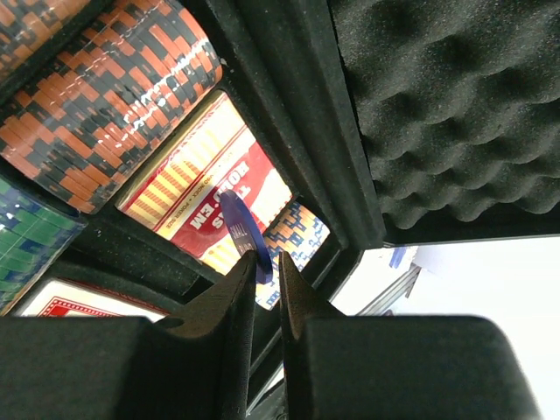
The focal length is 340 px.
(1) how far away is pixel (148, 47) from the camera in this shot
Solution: 3.9 inches
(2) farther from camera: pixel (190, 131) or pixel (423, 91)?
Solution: Pixel (423, 91)
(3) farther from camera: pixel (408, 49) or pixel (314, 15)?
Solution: Pixel (408, 49)
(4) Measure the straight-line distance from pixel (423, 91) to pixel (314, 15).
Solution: 3.1 inches
